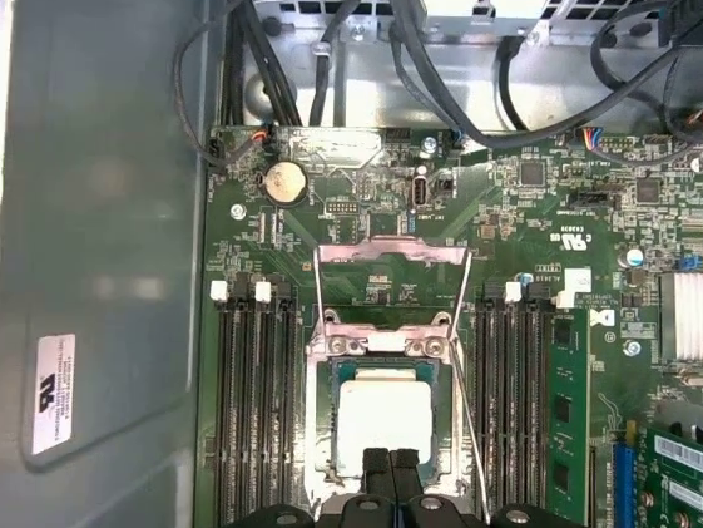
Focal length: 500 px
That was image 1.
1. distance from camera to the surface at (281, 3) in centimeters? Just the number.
25.6
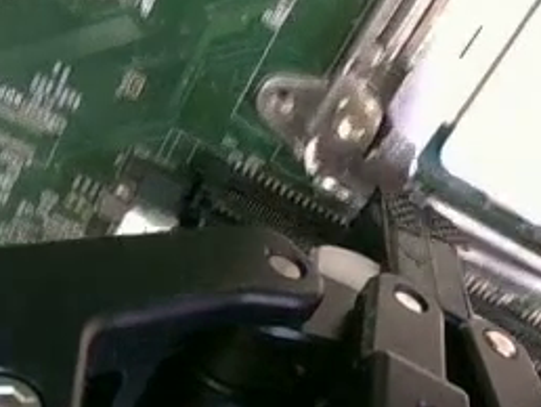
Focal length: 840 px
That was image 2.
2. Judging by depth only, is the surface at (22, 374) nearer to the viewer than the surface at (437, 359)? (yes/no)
Yes
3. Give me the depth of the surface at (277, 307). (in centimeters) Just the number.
10.4
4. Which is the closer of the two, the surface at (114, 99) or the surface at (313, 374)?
surface at (313, 374)
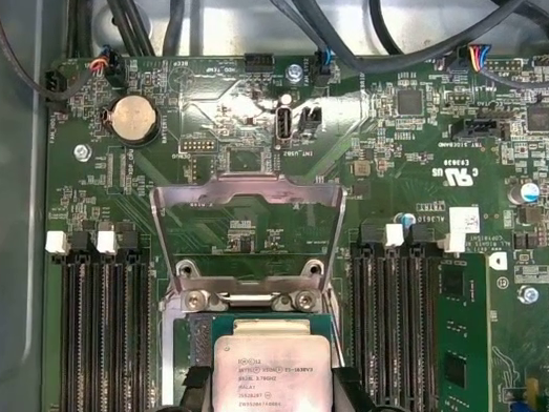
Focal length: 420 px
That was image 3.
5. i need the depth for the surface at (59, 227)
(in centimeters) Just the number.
17.7
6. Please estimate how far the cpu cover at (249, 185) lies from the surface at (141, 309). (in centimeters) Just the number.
7.1
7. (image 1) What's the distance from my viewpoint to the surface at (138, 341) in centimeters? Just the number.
18.5
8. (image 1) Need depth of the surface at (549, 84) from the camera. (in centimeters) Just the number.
26.5
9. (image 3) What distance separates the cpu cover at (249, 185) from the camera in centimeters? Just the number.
18.3
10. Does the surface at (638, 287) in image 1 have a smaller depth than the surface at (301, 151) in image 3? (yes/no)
No
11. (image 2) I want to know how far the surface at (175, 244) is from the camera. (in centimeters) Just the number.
10.4
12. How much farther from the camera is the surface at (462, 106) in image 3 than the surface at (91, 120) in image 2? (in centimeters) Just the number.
3.0
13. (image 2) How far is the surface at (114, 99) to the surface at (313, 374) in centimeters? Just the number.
7.4
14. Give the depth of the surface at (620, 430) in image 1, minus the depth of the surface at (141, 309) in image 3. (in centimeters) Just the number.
6.0
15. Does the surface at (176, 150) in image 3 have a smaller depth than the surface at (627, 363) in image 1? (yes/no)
Yes
